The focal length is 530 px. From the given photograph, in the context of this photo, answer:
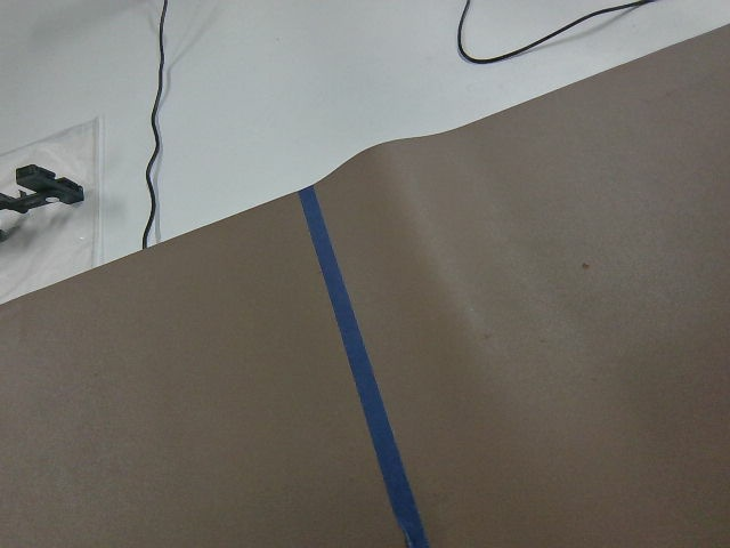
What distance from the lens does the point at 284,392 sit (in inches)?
10.43

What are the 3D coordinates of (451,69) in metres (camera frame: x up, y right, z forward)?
(0.198, 0.082, 0.506)

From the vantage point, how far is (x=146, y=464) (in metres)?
0.263

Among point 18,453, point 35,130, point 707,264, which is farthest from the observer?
point 35,130

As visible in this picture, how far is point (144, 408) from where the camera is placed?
10.97 inches

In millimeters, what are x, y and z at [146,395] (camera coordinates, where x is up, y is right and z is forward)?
(-63, -116, 282)

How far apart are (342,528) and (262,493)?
0.135 ft

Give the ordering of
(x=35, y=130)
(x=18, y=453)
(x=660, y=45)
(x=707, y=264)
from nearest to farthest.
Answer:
(x=707, y=264), (x=18, y=453), (x=660, y=45), (x=35, y=130)

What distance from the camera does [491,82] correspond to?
486 millimetres

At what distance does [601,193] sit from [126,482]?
0.283m

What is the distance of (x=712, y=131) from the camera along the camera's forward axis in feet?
0.928

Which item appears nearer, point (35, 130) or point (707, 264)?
point (707, 264)

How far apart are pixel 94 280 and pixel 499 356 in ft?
0.813

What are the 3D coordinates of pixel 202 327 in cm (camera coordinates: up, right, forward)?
(-2.8, -9.1, 29.5)

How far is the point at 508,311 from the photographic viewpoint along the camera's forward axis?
10.19 inches

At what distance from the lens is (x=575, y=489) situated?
21.4 centimetres

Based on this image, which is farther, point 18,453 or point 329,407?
point 18,453

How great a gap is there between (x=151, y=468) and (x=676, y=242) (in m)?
0.279

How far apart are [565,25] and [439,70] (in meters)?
0.125

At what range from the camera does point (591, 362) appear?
23.7 cm

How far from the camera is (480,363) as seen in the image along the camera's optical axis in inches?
9.79

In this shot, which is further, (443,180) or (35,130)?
(35,130)

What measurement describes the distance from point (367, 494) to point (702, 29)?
48.7cm
